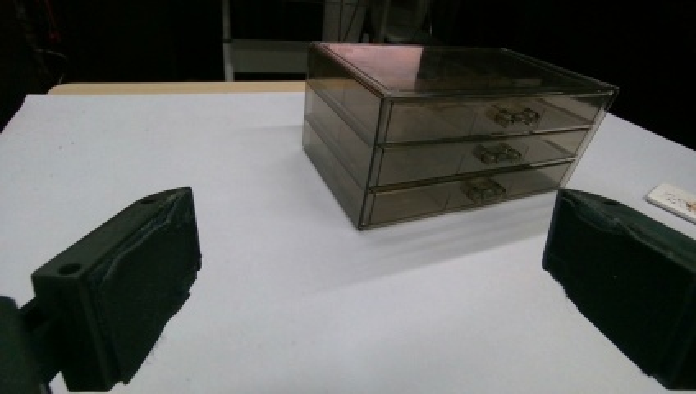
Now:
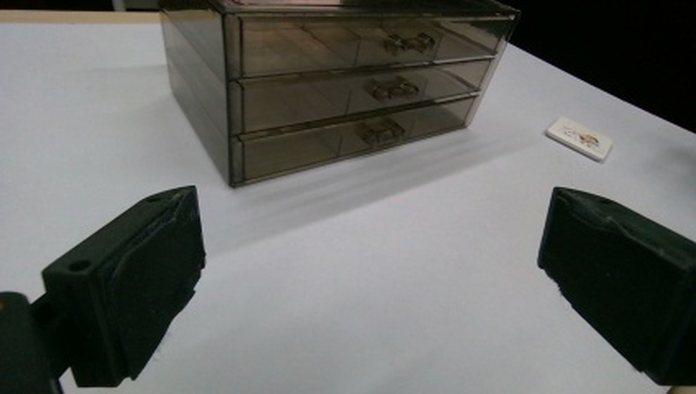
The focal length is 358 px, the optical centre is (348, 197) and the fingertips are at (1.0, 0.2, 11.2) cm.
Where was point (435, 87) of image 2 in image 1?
[535, 153]
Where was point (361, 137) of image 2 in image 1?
[466, 193]
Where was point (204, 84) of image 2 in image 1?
[341, 145]
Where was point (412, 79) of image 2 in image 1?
[515, 146]
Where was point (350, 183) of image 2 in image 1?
[457, 233]
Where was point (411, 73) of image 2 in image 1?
[514, 140]
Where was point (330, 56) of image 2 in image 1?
[450, 127]
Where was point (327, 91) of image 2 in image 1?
[444, 154]
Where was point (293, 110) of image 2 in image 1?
[416, 169]
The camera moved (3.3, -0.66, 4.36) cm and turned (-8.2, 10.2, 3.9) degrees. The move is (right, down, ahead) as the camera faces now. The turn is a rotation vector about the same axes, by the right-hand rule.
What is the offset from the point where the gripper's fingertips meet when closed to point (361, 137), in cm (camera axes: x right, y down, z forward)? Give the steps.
In image 1: (466, 193)
Lens distortion: small
Without the rotation = (466, 193) rotated by (8.2, -10.2, -3.9) degrees = (397, 137)
Disparity in x = 397 - 361 = 36 px
Pixels from centre = 397 - 348 = 49 px
Depth = (focal length · move right - pixels from centre · move ahead) / disparity = (358 · 3.3 - 49 · 4.36) / 36 = (1181.4 - 213.64) / 36 = 967.76 / 36 = 26.9 cm
Right of the camera = (x - centre x) · depth / focal length = (361 - 348) · 26.9 / 358 = 1.0 cm
Down from the camera = (y - centre y) · depth / focal length = (137 - 197) · 26.9 / 358 = -4.5 cm
Offset = (right, down, depth) - fingertips = (1.0, -4.5, 26.9) - (1.0, 0.2, 11.2) = (0.0, -4.7, 15.7) cm
Between the fingers? no
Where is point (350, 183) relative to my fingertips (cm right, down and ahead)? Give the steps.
In image 1: (457, 233)
Lens distortion: small
Without the rotation = (457, 233) rotated by (8.2, -10.2, -3.9) degrees = (390, 176)
Disparity in x = 390 - 350 = 40 px
Pixels from centre = 390 - 348 = 42 px
Depth = (focal length · move right - pixels from centre · move ahead) / disparity = (358 · 3.3 - 42 · 4.36) / 40 = (1181.4 - 183.12) / 40 = 998.28 / 40 = 25.0 cm
Right of the camera = (x - centre x) · depth / focal length = (350 - 348) · 25.0 / 358 = 0.1 cm
Down from the camera = (y - centre y) · depth / focal length = (183 - 197) · 25.0 / 358 = -1.0 cm
Offset = (right, down, depth) - fingertips = (0.1, -1.0, 25.0) - (1.0, 0.2, 11.2) = (-0.9, -1.2, 13.8) cm
Between the fingers? no
